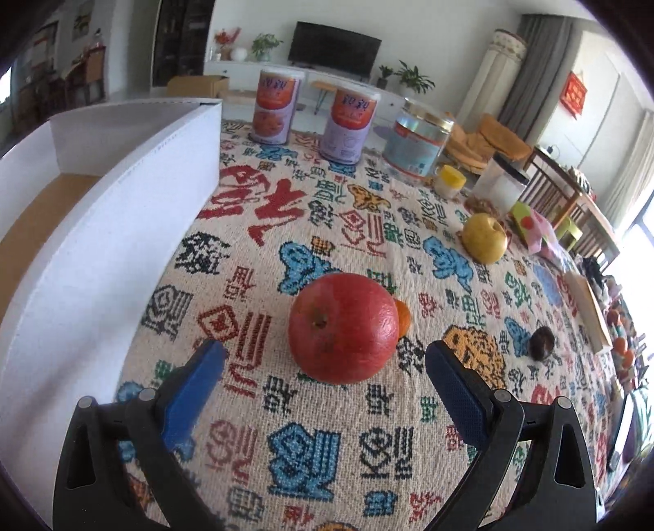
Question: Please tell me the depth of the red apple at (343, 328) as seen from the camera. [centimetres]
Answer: 12.1 centimetres

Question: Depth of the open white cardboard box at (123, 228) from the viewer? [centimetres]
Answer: 10.6 centimetres

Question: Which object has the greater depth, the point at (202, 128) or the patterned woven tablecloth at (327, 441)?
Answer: the point at (202, 128)

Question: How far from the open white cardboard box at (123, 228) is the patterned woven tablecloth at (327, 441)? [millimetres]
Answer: 173 millimetres

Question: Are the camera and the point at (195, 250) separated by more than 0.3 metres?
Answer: nope

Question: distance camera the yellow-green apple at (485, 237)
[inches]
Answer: 10.3 inches

